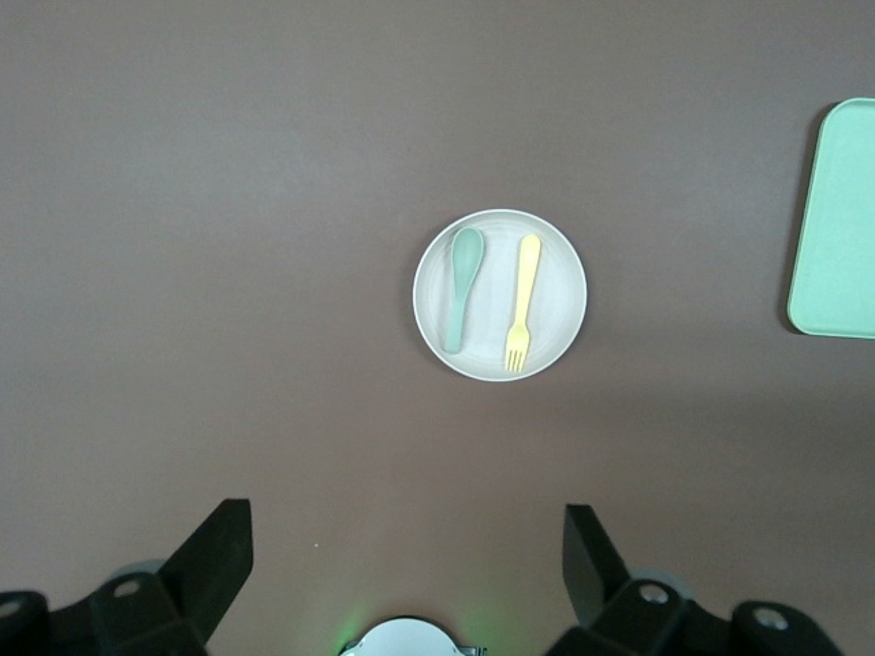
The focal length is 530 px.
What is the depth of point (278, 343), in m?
0.644
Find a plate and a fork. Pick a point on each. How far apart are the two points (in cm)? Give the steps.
Plate: at (557, 308), depth ≈ 62.9 cm
Fork: at (529, 246), depth ≈ 60.9 cm
Gap in the image plane ≈ 7.8 cm
Depth gap = 62.9 − 60.9 = 2.0 cm
Total distance = √(gap in the image plane² + depth gap²) = √(7.8² + 2.0²) = 8.1 cm
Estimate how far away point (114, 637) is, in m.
0.087
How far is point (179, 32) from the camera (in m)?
0.592
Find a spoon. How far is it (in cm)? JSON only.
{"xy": [469, 239], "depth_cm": 60.6}
